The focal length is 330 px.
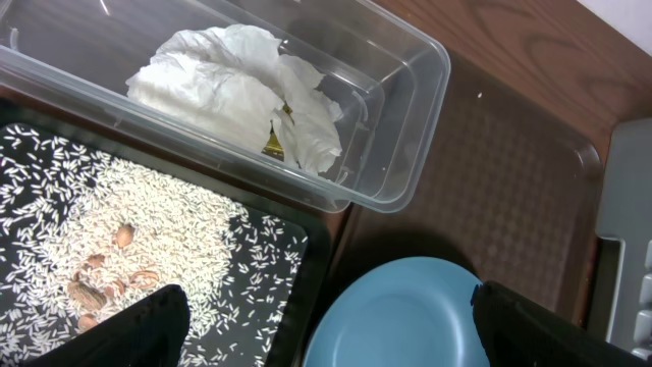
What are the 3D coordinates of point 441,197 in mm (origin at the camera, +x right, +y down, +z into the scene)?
(119, 14, 351)

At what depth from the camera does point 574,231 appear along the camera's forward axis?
40.6 centimetres

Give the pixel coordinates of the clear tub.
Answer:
[409, 121]

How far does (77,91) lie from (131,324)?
0.502ft

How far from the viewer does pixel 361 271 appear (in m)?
0.315

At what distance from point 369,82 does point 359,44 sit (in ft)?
0.190

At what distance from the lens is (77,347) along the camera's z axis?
61 millimetres

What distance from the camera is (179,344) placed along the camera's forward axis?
9.2 cm

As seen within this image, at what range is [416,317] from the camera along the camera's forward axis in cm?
32.3

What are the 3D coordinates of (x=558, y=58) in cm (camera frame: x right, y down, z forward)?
(30.1, -16.5, 42.9)

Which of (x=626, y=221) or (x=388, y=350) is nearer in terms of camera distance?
(x=388, y=350)

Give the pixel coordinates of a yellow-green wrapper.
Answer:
(275, 143)

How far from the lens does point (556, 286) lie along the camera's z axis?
39.0 cm

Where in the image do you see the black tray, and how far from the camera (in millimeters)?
(295, 296), 293 millimeters

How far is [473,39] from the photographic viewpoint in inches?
15.24

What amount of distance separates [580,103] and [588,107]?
1.5 cm

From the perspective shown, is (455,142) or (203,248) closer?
(203,248)

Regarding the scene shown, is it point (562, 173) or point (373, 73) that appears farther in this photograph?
point (562, 173)

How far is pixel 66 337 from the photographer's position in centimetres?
23.8

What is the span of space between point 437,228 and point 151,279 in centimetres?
26.9
